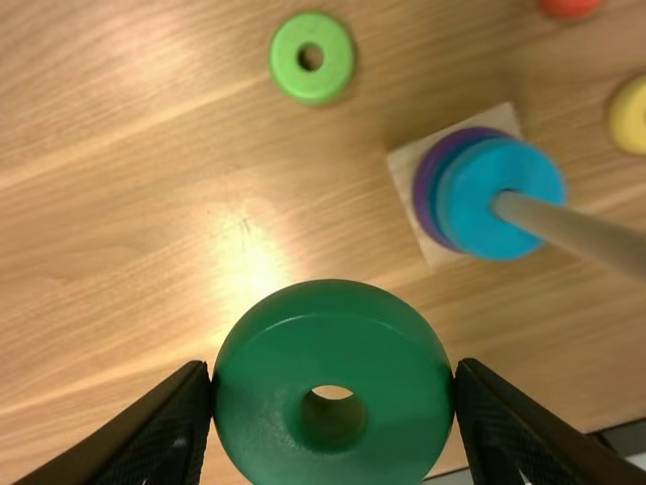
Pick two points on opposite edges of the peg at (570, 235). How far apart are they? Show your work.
Real span ≈ 1.4 cm
Edge pixels: (565, 250), (580, 212)
Apparent span = √((580 − 565)² + (250 − 212)²) = 41 px
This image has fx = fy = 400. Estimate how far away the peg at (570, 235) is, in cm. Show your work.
Depth = focal length × real span / apparent span = 400 × 1.4 / 41 = 13.7 cm
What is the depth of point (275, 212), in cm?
28.0
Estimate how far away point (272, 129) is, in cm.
26.6
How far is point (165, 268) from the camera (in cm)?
29.1
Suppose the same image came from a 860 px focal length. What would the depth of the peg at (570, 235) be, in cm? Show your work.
Depth = focal length × real span / apparent span = 860 × 1.4 / 41 = 29.4 cm
